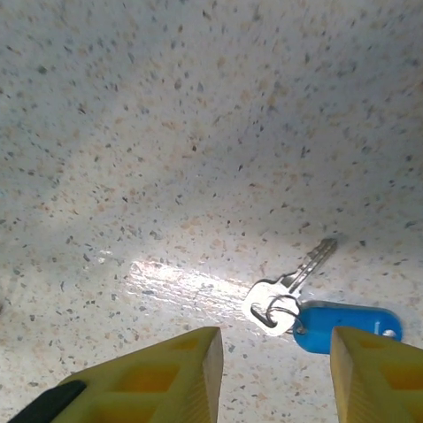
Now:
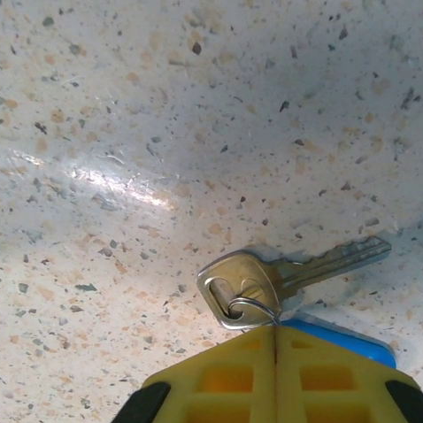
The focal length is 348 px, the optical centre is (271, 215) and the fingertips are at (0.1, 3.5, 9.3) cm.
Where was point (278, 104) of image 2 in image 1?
[237, 167]
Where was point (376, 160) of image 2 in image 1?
[296, 187]
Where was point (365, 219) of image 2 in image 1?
[301, 223]
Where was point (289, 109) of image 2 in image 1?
[243, 169]
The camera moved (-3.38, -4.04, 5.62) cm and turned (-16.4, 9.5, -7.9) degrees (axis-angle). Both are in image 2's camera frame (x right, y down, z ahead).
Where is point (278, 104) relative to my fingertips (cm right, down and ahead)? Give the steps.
Match in image 1: (237, 167)
Lens distortion: small
Without the rotation = (237, 167) rotated by (16.4, -9.5, 7.9) degrees = (186, 46)
Parallax in x = 186 − 278 = -92 px
Pixels from centre = 186 − 271 = -85 px
Depth = (focal length × move right − pixels from centre × move ahead) / parallax = (348 × (-3.38) − (-85) × 5.62) / (-92) = (-1176.24 − (-477.7)) / (-92) = -698.54 / (-92) = 7.6 cm
Right of the camera = (x − centre x) × depth / focal length = (278 − 271) × 7.6 / 348 = 0.2 cm
Down from the camera = (y − centre y) × depth / focal length = (104 − 215) × 7.6 / 348 = -2.4 cm
From the fingertips = (right, down, depth) − fingertips = (0.2, -2.4, 7.6) − (0.1, 3.5, 9.3) = (0.1, -5.9, -1.7) cm
Would the fingertips close on that exact spot? no
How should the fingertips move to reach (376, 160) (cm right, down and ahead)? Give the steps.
Match in image 1: (296, 187)
Lens distortion: small
Without the rotation = (296, 187) rotated by (16.4, -9.5, 7.9) degrees = (249, 81)
Parallax in x = 249 − 376 = -127 px
Pixels from centre = 249 − 271 = -22 px
Depth = (focal length × move right − pixels from centre × move ahead) / parallax = (348 × (-3.38) − (-22) × 5.62) / (-127) = (-1176.24 − (-123.64)) / (-127) = -1052.6 / (-127) = 8.3 cm
Right of the camera = (x − centre x) × depth / focal length = (376 − 271) × 8.3 / 348 = 2.5 cm
Down from the camera = (y − centre y) × depth / focal length = (160 − 215) × 8.3 / 348 = -1.3 cm
From the fingertips = (right, down, depth) − fingertips = (2.5, -1.3, 8.3) − (0.1, 3.5, 9.3) = (2.4, -4.8, -1.0) cm
Would the fingertips close on that exact spot? no
